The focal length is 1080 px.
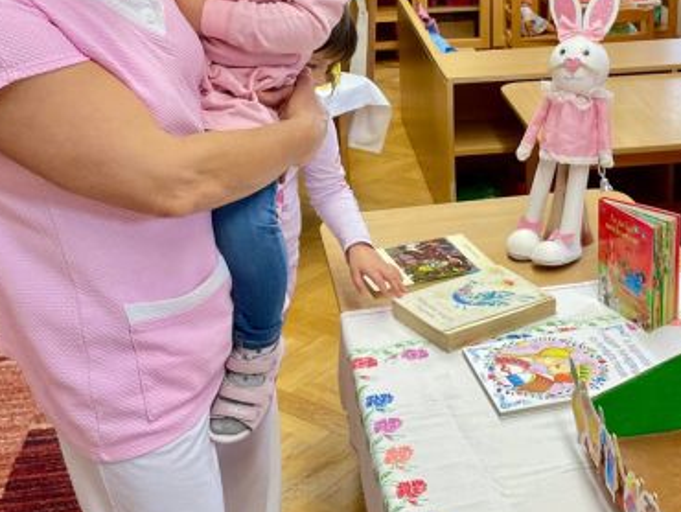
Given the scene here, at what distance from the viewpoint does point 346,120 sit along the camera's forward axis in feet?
13.1

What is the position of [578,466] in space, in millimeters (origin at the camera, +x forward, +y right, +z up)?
(1336, 295, -260)

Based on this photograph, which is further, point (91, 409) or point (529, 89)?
point (529, 89)

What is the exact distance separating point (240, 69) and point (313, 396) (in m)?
1.65

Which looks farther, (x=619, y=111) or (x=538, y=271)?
(x=619, y=111)

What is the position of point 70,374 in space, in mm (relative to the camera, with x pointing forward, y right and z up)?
(1177, -273, -119)

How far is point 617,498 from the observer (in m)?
1.23

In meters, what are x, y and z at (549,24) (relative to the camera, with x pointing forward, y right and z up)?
(5.23, 1.04, 1.15)

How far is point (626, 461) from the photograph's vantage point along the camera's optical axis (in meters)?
1.35

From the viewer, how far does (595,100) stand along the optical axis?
6.29 ft

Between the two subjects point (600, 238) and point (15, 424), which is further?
point (15, 424)

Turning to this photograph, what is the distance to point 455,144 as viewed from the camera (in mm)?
3792

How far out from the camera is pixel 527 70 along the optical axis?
3627 mm

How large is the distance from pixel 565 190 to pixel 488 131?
6.63ft

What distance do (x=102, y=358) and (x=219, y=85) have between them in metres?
0.40

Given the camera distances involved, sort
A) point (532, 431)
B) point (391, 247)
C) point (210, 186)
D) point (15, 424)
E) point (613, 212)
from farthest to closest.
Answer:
point (15, 424) → point (391, 247) → point (613, 212) → point (532, 431) → point (210, 186)

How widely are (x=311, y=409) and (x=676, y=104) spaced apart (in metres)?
1.50

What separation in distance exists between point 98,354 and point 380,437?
0.43 m

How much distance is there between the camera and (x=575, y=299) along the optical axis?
1778 mm

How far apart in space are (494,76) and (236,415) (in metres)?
2.45

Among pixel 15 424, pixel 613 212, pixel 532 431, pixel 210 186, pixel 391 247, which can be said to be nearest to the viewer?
pixel 210 186

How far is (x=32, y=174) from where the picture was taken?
1.07m

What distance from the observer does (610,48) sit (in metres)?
3.98
